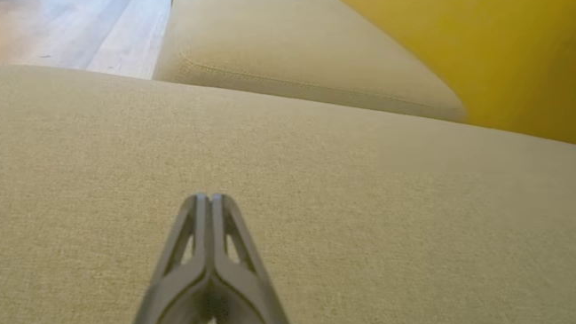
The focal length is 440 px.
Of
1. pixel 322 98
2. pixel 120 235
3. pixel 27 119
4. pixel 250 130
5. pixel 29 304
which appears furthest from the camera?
pixel 322 98

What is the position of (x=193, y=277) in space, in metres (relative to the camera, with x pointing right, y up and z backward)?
(-0.017, -0.021, -0.075)

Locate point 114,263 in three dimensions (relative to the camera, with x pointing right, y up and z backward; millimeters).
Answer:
(-101, -60, -241)

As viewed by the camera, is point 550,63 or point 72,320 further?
point 550,63

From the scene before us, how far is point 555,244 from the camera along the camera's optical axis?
382mm

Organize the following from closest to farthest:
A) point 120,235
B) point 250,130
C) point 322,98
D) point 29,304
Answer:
point 29,304 < point 120,235 < point 250,130 < point 322,98

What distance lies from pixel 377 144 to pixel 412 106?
36.7 cm

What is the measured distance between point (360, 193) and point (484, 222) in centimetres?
10.2

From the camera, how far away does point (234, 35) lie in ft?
2.575

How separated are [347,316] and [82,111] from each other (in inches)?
11.43

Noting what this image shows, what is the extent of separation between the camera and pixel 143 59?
1.561 meters

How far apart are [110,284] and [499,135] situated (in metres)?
0.525

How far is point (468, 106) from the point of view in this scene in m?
0.905

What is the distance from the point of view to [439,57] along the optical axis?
3.373 ft

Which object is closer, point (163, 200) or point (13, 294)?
point (13, 294)

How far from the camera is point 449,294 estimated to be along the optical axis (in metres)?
0.301

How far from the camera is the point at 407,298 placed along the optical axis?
0.938ft

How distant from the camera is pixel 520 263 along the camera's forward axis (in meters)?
0.348

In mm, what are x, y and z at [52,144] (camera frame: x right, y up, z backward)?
(-188, 15, -323)

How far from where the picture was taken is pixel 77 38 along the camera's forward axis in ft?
5.206

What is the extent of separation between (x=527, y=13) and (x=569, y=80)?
133 mm

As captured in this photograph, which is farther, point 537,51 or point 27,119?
point 537,51

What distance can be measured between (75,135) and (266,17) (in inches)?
27.13
